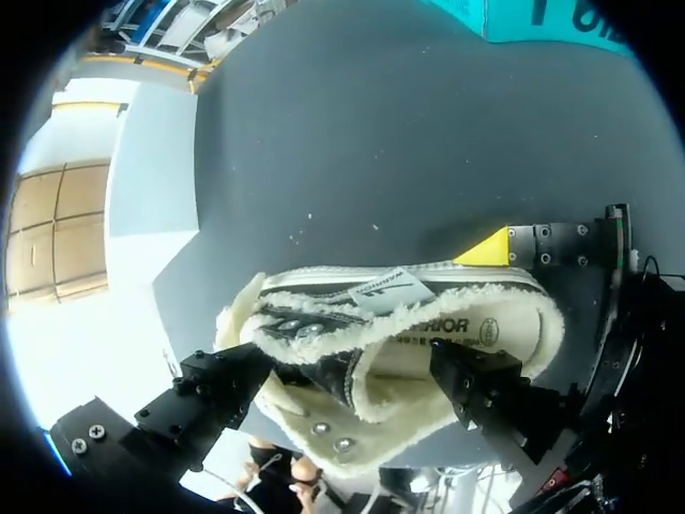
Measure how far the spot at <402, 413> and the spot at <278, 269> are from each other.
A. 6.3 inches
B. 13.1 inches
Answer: A
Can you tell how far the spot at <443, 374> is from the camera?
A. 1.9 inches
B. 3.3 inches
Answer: B
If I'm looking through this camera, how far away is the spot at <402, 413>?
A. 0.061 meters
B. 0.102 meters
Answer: B
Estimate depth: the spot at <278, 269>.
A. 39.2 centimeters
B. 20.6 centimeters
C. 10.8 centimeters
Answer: B
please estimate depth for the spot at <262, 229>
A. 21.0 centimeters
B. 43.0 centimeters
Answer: A
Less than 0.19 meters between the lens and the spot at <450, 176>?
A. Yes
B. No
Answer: A
